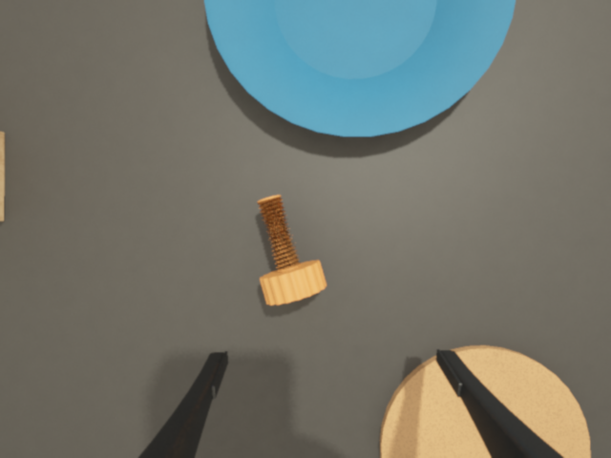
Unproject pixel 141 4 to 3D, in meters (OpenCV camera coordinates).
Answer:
(-0.083, -0.114, 0.168)

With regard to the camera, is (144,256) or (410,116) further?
(144,256)

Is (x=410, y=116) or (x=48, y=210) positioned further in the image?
(x=48, y=210)

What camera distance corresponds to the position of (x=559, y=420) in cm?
16.1

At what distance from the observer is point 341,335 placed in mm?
168

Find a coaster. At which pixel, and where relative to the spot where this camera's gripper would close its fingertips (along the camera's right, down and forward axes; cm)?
[449, 426], offset (5.9, 4.4, 2.3)

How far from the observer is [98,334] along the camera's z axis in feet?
0.562

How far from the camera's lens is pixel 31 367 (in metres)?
0.172

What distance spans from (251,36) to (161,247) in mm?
112

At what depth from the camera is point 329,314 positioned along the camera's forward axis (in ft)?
0.550

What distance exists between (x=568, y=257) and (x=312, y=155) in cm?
13.6

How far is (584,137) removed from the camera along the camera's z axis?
16.3 cm

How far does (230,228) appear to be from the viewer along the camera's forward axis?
0.553 ft

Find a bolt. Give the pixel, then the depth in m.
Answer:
[287,262], 0.150 m

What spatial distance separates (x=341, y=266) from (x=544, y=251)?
3.96 inches

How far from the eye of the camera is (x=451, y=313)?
0.544 feet

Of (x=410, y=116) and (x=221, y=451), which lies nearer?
(x=410, y=116)

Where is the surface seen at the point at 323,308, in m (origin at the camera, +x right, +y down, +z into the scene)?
(0.009, 0.040, 0.168)

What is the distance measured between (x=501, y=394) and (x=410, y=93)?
151 millimetres
